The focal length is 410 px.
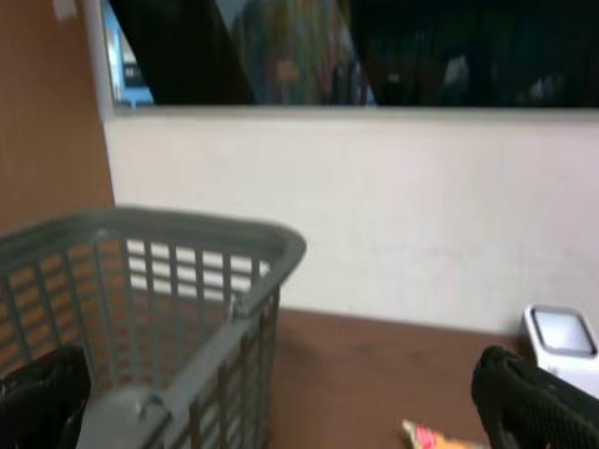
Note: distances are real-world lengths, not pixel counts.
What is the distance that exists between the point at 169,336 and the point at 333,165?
0.385m

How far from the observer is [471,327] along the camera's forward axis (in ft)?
2.435

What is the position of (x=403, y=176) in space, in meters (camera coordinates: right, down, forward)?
(0.172, -0.080, 0.683)

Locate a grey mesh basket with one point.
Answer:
(187,250)

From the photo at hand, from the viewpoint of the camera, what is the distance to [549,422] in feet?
0.238

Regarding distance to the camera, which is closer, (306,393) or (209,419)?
(209,419)

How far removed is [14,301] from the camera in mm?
366

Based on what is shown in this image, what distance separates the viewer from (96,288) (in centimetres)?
45.3

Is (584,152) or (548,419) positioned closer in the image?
(548,419)

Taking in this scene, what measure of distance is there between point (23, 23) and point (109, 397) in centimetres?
55.5

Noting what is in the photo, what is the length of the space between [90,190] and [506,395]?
78.7 cm

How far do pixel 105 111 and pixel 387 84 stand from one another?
52.3 centimetres

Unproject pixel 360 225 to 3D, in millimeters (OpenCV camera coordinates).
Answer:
(105, 1, 723)

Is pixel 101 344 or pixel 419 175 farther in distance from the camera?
pixel 419 175

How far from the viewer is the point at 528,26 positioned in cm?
61.8

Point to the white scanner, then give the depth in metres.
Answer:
(564, 347), 0.588 metres

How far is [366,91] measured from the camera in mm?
689

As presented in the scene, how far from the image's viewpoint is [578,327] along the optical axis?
610mm

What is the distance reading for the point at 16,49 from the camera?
1.873 ft
